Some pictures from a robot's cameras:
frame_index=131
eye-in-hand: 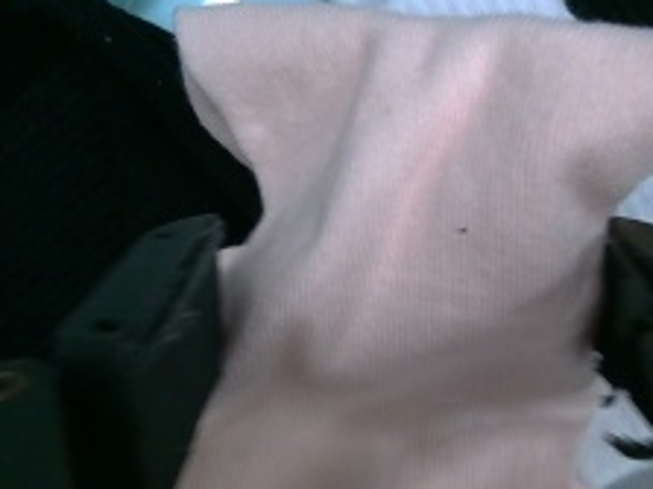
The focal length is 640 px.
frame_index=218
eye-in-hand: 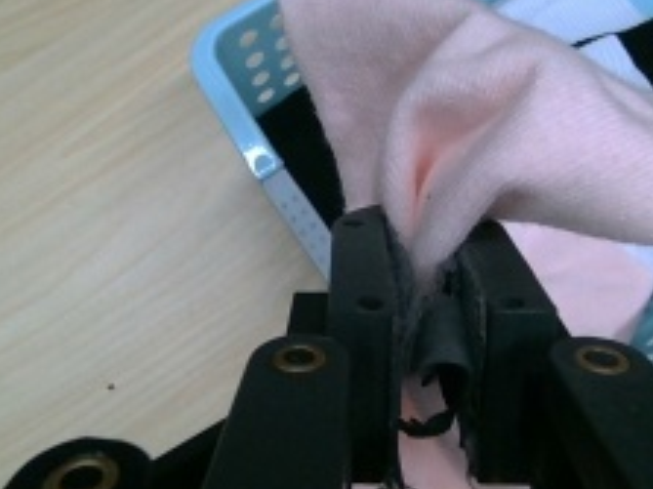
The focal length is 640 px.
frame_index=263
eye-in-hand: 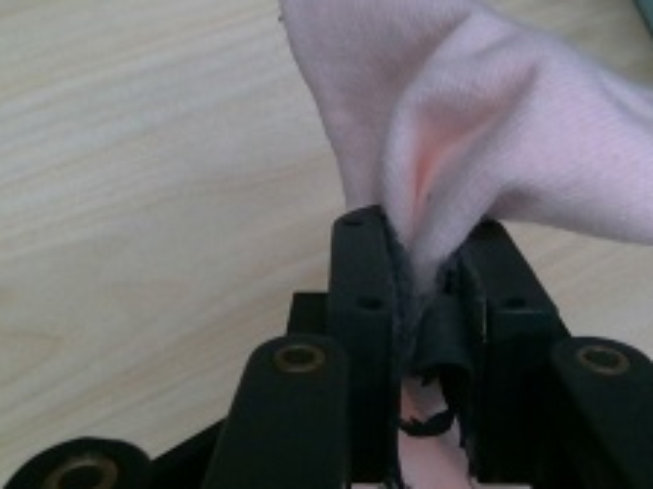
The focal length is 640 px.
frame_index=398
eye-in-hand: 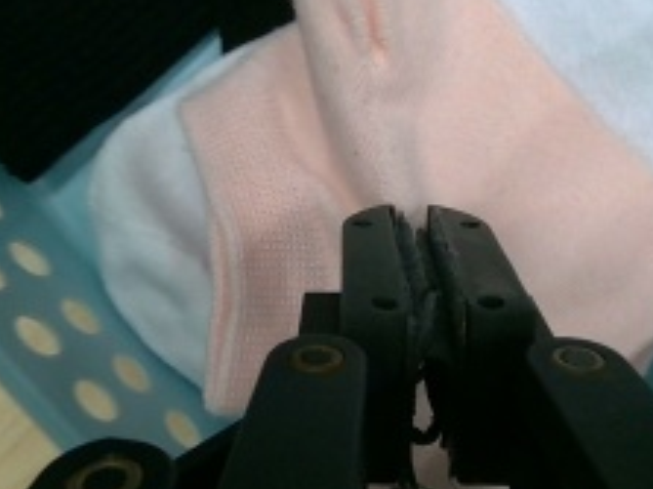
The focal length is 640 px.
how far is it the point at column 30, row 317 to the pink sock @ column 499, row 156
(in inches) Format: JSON {"result_in": 3.4}
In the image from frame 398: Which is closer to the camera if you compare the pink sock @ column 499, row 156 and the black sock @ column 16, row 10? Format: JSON {"result": "pink sock"}
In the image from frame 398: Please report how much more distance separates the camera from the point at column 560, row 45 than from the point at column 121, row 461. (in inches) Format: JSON {"result_in": 2.1}
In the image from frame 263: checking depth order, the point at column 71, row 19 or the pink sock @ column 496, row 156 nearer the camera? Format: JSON {"result": "pink sock @ column 496, row 156"}
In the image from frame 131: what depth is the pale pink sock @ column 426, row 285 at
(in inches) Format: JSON {"result_in": 3.3}
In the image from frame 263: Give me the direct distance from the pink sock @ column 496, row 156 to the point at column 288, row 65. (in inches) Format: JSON {"result_in": 5.4}
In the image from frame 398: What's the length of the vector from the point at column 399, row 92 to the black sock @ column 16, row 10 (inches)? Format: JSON {"result_in": 3.6}
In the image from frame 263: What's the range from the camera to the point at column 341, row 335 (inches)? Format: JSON {"result_in": 3.2}
